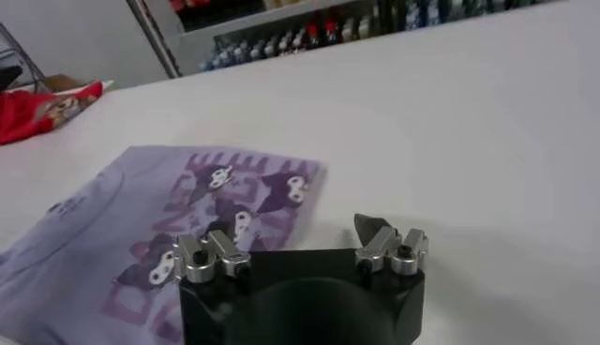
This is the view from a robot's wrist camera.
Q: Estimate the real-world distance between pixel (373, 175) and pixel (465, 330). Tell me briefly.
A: The vector from pixel (373, 175) to pixel (465, 330) has a length of 16.2 centimetres.
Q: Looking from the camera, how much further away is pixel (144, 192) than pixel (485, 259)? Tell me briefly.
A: Relative to the camera, pixel (144, 192) is deeper than pixel (485, 259) by 16.7 centimetres.
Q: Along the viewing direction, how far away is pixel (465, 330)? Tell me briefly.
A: Seen from the camera, pixel (465, 330) lies at a depth of 18.4 centimetres.
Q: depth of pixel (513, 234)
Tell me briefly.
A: Along the camera's viewing axis, pixel (513, 234) is 22.6 centimetres out.
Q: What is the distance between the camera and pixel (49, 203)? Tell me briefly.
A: The range from the camera to pixel (49, 203) is 42.6 centimetres.
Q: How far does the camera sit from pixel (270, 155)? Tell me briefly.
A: From where the picture was taken, pixel (270, 155) is about 38.3 centimetres away.
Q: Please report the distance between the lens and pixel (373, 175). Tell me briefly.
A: The distance between the lens and pixel (373, 175) is 31.3 centimetres.
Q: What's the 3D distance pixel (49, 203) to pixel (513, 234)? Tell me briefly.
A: The actual distance between pixel (49, 203) and pixel (513, 234) is close to 54.5 centimetres.
